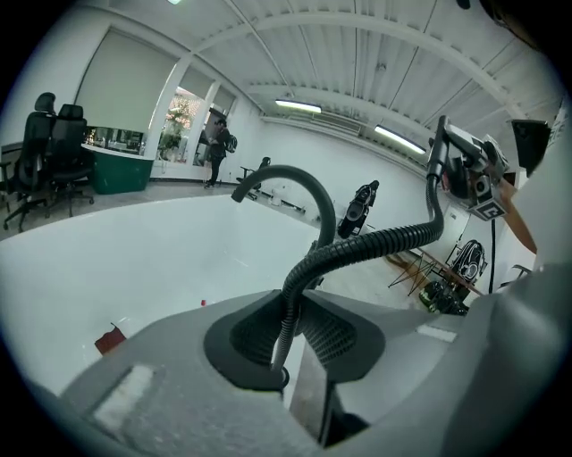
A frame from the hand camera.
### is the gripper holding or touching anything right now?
nothing that i can clearly see

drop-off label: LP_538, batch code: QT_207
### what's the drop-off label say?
LP_538

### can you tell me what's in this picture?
a fisheye view of a bright white room with a white surface and curved dark hoses up close, plus office chairs and a person in dark clothes near the windows.

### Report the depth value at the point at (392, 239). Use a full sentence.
The point at (392, 239) is at a depth of 9 cm.

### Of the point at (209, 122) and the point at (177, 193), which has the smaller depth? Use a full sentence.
Between the point at (209, 122) and the point at (177, 193), the lens is nearest to the point at (177, 193).

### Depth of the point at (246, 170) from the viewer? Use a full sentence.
In camera coordinates, the point at (246, 170) has a depth of 297 cm.

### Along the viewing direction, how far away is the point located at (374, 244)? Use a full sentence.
The point located at (374, 244) lies at roughly 9 cm from the camera.

